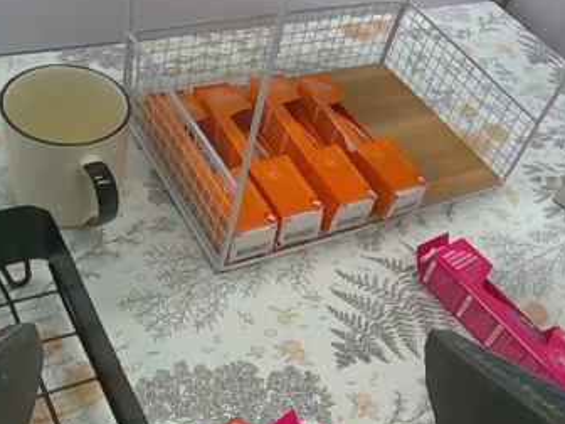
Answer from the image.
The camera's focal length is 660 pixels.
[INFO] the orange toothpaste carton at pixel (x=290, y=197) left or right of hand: right
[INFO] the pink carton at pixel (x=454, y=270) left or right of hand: right
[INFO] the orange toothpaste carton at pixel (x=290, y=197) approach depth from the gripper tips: 10.5 inches
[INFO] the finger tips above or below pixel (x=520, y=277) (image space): below
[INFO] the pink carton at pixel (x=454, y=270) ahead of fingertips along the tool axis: 9.1 inches
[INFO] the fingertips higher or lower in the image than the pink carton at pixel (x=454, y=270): lower
